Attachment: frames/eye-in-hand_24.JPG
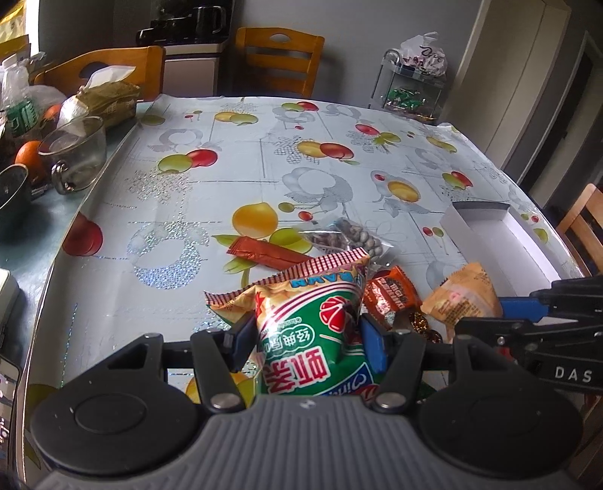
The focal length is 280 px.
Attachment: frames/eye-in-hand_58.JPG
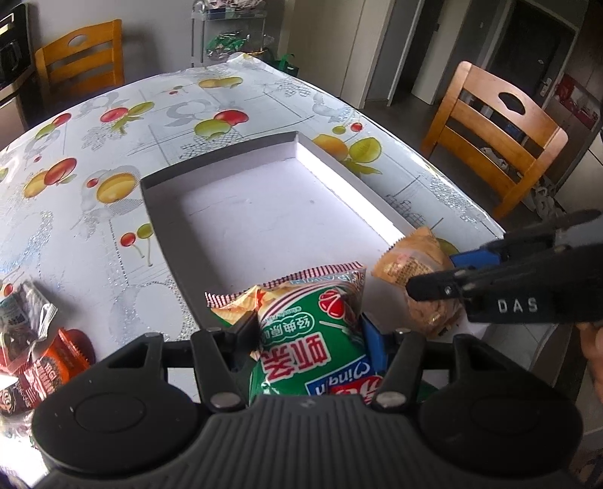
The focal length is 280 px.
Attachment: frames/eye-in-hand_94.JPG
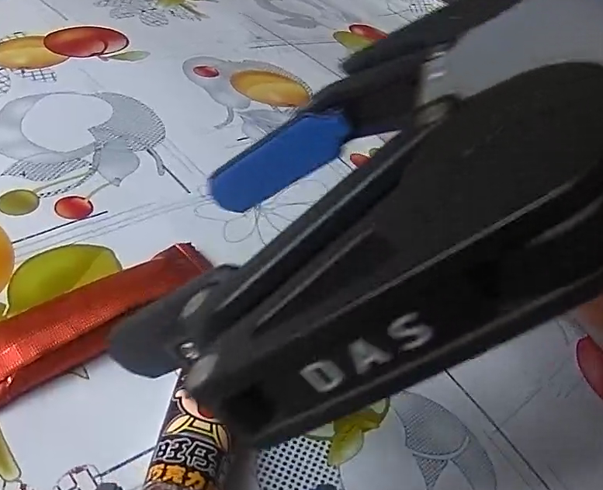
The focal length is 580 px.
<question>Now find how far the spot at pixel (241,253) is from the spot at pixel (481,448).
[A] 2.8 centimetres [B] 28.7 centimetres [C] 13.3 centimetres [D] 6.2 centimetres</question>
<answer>C</answer>
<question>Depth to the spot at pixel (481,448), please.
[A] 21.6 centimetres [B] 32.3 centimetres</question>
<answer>A</answer>
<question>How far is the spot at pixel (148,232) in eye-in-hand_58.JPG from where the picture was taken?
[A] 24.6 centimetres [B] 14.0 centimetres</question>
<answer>A</answer>
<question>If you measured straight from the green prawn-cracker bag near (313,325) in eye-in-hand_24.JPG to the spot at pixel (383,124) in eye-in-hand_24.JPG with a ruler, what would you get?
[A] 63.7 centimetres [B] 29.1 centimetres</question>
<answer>A</answer>
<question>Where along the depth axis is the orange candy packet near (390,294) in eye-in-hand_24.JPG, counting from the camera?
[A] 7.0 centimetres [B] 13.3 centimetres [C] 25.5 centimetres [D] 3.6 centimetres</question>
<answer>C</answer>
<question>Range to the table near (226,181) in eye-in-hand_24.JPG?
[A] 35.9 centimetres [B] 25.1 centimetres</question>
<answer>A</answer>
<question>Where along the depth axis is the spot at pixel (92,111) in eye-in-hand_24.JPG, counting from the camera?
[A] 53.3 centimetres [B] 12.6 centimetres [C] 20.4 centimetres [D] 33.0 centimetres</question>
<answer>D</answer>
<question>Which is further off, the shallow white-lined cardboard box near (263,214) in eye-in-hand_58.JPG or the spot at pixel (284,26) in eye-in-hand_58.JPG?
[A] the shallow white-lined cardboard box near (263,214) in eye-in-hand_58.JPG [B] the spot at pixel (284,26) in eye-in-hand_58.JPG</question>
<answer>B</answer>
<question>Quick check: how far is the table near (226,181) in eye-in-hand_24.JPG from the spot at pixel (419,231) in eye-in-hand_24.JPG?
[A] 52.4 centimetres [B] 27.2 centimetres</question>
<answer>B</answer>
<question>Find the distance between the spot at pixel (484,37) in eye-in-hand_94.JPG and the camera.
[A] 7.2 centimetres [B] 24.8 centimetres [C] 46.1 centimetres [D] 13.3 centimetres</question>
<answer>D</answer>
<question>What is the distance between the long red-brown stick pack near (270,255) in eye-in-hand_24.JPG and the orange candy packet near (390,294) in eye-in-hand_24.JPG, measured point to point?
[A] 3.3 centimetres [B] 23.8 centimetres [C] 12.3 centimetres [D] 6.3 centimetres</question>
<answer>C</answer>
